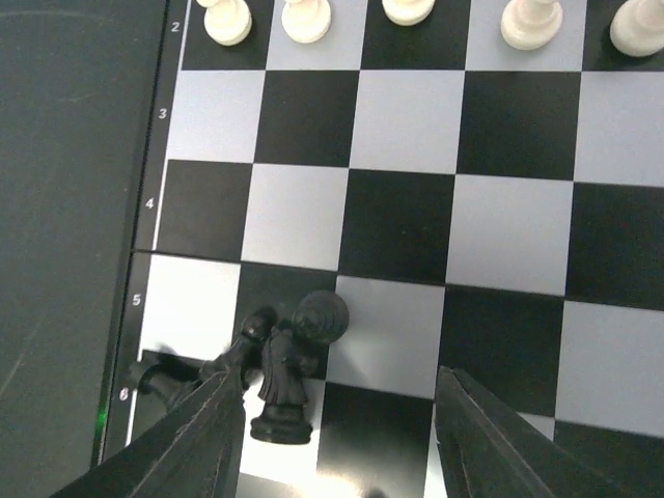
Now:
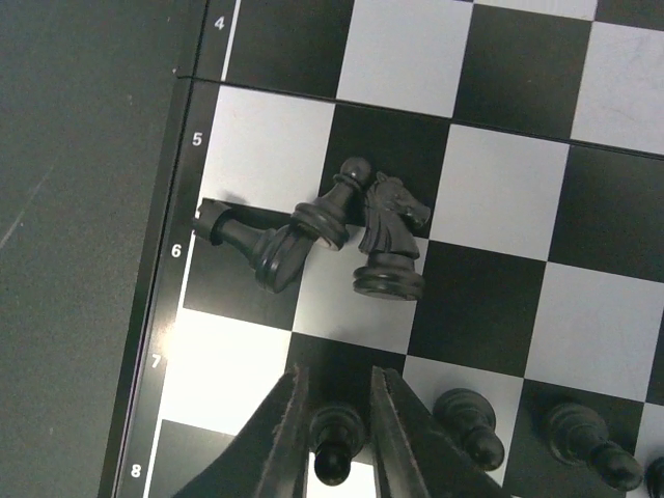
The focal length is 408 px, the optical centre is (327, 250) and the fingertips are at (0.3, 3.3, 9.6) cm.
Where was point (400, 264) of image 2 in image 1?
[287, 416]
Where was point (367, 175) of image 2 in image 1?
[264, 330]
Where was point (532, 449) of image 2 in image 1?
out of view
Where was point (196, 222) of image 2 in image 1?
[127, 379]
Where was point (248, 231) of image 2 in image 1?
[168, 384]
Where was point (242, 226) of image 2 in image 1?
[165, 378]
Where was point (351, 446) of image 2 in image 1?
out of view
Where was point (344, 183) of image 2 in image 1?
[243, 340]
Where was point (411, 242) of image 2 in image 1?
[298, 392]
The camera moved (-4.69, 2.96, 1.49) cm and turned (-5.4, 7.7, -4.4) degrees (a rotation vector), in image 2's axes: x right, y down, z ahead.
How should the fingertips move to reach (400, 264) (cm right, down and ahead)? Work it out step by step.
In image 1: (287, 416)
Lens distortion: small
Without the rotation = (287, 416) rotated by (5.4, -7.7, 4.4) degrees = (222, 371)
Disparity in x = 222 - 400 = -178 px
Pixels from centre = 222 - 327 = -105 px
Depth = (focal length · move right - pixels from centre · move ahead) / disparity = (408 · (-4.69) - (-105) · 1.49) / (-178) = (-1913.52 - (-156.45)) / (-178) = -1757.07 / (-178) = 9.9 cm
Right of the camera = (x - centre x) · depth / focal length = (400 - 327) · 9.9 / 408 = 1.8 cm
Down from the camera = (y - centre y) · depth / focal length = (264 - 250) · 9.9 / 408 = 0.3 cm
Offset = (right, down, depth) - fingertips = (1.8, 0.3, 9.9) - (0.3, 3.3, 9.6) = (1.5, -3.0, 0.3) cm
Between the fingers? no
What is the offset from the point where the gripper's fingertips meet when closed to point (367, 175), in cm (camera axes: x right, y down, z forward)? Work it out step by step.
In image 1: (264, 330)
Lens distortion: small
Without the rotation = (264, 330) rotated by (5.4, -7.7, 4.4) degrees = (203, 285)
Disparity in x = 203 - 367 = -164 px
Pixels from centre = 203 - 327 = -124 px
Depth = (focal length · move right - pixels from centre · move ahead) / disparity = (408 · (-4.69) - (-124) · 1.49) / (-164) = (-1913.52 - (-184.76)) / (-164) = -1728.76 / (-164) = 10.5 cm
Right of the camera = (x - centre x) · depth / focal length = (367 - 327) · 10.5 / 408 = 1.0 cm
Down from the camera = (y - centre y) · depth / focal length = (175 - 250) · 10.5 / 408 = -1.9 cm
Offset = (right, down, depth) - fingertips = (1.0, -1.9, 10.5) - (0.3, 3.3, 9.6) = (0.7, -5.2, 0.9) cm
Between the fingers? no
